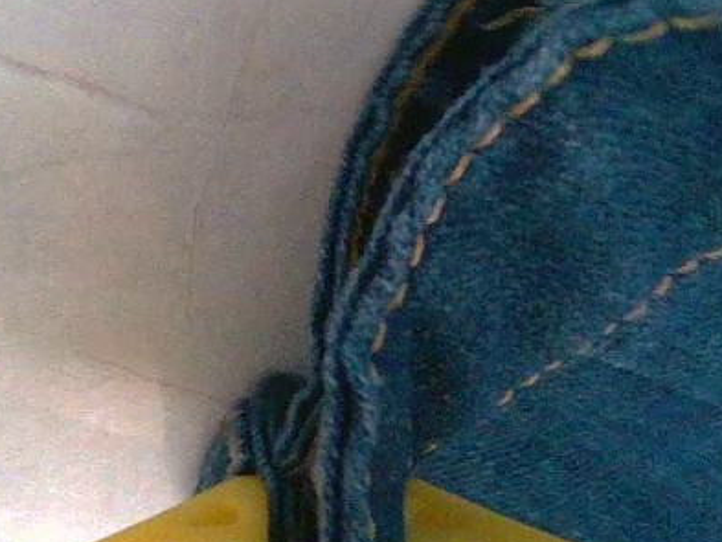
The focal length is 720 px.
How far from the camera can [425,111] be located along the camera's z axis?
0.276 feet

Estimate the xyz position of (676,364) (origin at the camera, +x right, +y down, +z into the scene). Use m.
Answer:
(0.047, 0.014, 0.110)

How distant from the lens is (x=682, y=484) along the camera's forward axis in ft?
0.412

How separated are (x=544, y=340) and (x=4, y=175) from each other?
0.071 m

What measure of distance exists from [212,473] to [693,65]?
3.27 inches

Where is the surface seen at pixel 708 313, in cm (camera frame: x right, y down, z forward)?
(5.0, 0.6, 10.6)

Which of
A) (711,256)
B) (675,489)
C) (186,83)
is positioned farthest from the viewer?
(675,489)

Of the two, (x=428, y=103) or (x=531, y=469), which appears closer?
(x=428, y=103)

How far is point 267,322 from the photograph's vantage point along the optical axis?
0.317ft

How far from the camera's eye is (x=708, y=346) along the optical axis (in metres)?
0.110

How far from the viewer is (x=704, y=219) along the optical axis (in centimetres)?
9.8

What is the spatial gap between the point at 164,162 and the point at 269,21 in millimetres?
19

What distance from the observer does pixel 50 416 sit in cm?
9.2

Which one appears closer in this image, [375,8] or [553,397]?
[375,8]

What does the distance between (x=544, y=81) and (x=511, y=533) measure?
49 millimetres

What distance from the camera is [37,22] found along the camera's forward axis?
6.6 centimetres

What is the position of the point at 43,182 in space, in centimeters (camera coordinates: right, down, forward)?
(-3.4, -0.9, 7.5)

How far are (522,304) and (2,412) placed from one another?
2.69 inches

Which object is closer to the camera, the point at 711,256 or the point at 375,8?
the point at 375,8

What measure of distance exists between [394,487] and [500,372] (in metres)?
0.031

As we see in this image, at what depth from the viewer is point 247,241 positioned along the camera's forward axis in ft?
0.291

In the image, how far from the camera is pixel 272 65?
77 mm

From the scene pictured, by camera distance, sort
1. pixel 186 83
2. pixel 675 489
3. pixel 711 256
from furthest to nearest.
pixel 675 489, pixel 711 256, pixel 186 83
